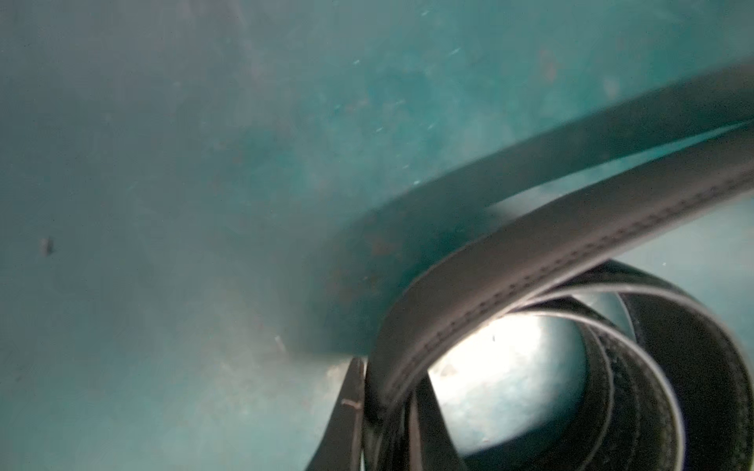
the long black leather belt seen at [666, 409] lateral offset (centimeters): right: 10.8
